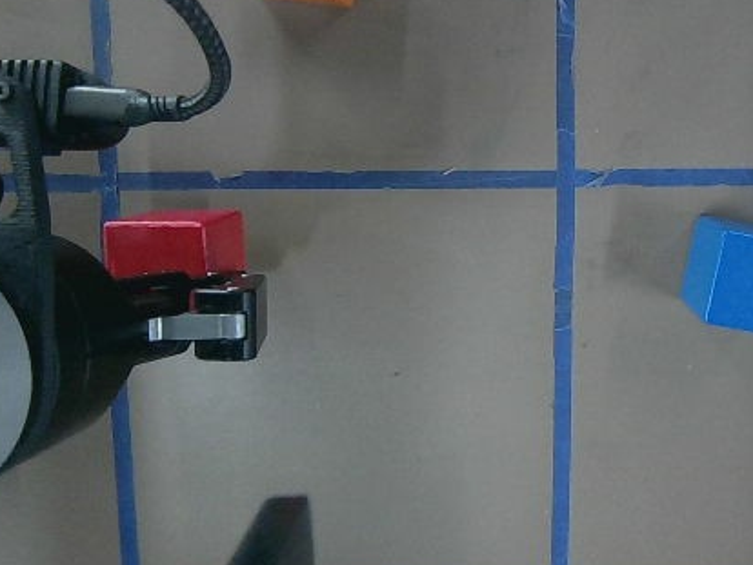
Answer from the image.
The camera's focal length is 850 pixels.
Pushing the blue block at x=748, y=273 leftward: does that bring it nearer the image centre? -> Yes.
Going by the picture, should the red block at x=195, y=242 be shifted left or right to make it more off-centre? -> Left.
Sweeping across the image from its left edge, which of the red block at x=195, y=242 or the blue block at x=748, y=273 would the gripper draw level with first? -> The red block.
